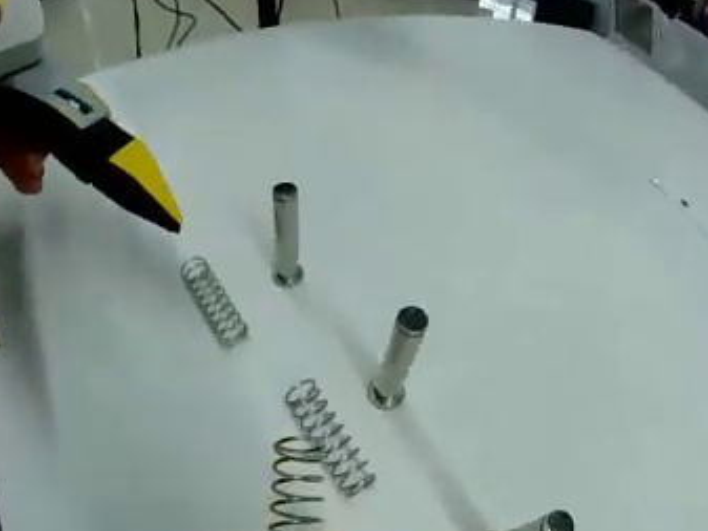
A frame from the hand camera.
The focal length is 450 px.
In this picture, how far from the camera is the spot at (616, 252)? 29.5 cm
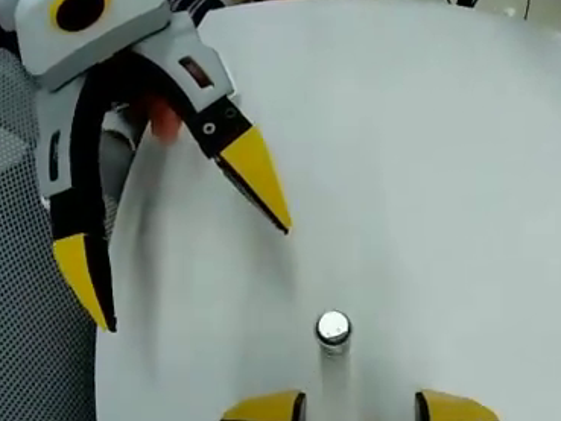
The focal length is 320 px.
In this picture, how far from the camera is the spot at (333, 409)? 14.5 cm
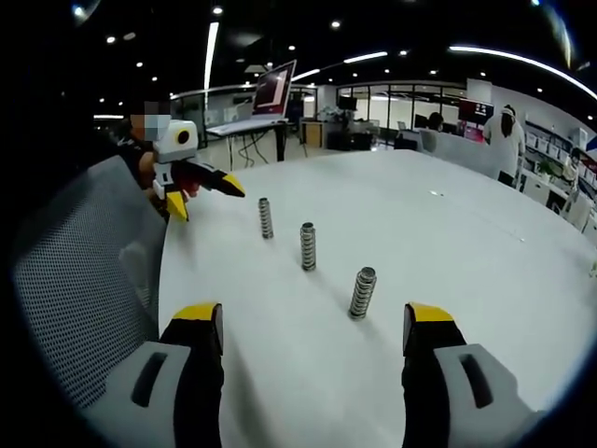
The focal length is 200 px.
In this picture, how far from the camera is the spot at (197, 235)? 29.6 cm
